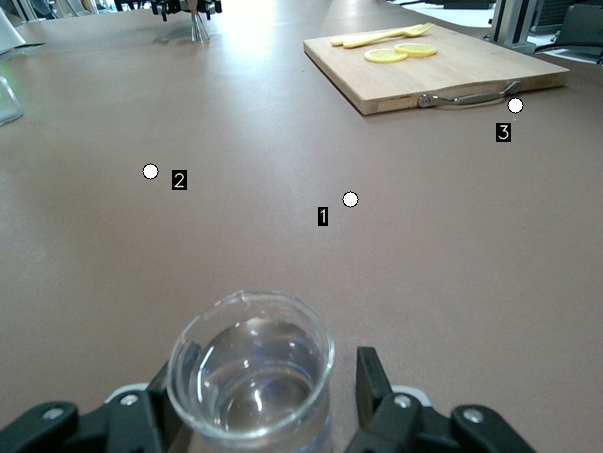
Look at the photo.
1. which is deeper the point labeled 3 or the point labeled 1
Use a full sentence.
Of the pair the point labeled 3 and the point labeled 1, the one farther out is the point labeled 3.
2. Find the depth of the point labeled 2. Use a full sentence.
Along the camera's viewing axis, the point labeled 2 is 32.6 centimeters out.
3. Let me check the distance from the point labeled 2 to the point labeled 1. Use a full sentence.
Measured in 3D, the distance from the point labeled 2 to the point labeled 1 is 18.5 centimeters.
